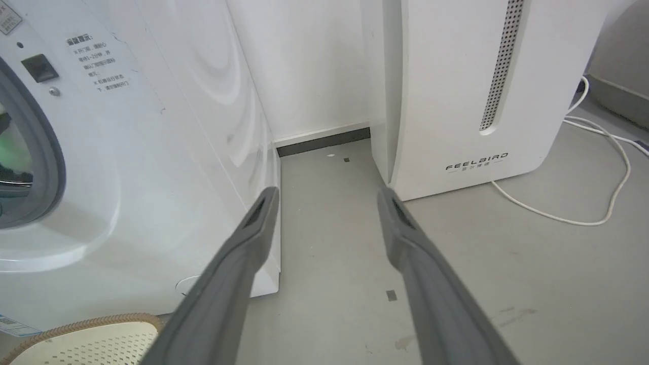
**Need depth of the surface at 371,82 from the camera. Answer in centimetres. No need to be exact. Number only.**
55

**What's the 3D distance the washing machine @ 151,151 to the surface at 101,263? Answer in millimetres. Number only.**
246

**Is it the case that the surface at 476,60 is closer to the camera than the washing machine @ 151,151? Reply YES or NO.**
NO

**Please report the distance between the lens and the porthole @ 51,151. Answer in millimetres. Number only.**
271

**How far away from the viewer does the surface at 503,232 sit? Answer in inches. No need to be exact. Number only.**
21

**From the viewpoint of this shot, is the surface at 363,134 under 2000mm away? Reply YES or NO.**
YES

